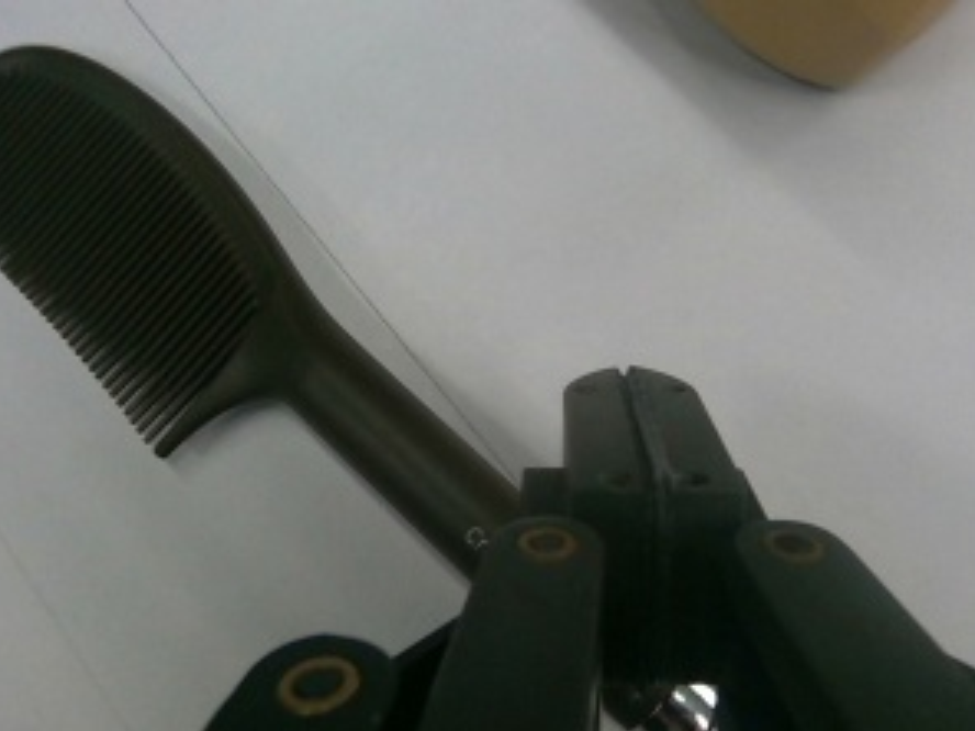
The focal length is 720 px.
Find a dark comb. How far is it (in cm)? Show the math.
Location: (54, 159)
Endpoints: (123, 409), (286, 256)
Apparent size = sqrt((286 - 123)**2 + (409 - 256)**2) = 224 px
Real size ~ 4.8 cm
Depth = focal length * real size / apparent size = 720 * 4.8 / 224 = 15.4 cm
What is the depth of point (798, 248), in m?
0.155
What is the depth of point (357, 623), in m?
0.145
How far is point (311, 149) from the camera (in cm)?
16.4
